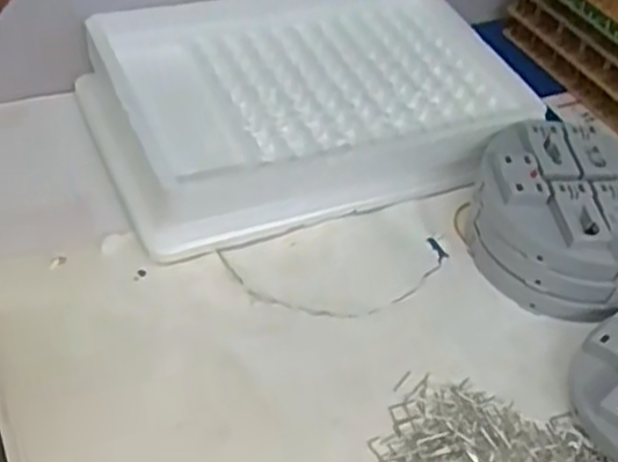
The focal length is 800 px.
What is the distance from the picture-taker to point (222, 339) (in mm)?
386

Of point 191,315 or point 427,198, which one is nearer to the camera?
point 191,315

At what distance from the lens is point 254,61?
0.502 metres

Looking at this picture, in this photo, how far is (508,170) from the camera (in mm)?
419

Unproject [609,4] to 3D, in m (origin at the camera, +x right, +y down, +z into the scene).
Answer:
(0.206, -0.156, 0.547)

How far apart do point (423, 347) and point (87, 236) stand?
18.5 cm

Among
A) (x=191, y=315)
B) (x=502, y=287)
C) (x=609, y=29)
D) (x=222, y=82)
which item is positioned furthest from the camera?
(x=609, y=29)

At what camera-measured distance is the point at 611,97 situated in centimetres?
56.4

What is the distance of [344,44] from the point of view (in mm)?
522

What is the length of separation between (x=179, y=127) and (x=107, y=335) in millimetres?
144

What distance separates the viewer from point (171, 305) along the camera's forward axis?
0.398 metres

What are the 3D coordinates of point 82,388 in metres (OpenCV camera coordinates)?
(-0.100, 0.070, 0.351)

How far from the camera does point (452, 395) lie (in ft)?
1.255

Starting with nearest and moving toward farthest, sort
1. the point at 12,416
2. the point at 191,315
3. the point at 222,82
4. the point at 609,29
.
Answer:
the point at 12,416 → the point at 191,315 → the point at 222,82 → the point at 609,29

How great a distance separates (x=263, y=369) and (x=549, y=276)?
15.7 cm

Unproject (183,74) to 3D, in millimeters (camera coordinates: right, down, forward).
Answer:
(-78, -98, 496)

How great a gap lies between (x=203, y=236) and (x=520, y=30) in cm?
34.1

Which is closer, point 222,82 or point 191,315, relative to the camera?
point 191,315

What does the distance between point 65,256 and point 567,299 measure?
0.263 meters

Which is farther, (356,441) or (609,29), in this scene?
(609,29)

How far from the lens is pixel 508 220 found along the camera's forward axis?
1.374 feet

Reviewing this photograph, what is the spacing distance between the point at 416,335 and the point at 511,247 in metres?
0.069

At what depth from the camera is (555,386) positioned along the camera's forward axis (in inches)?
15.39
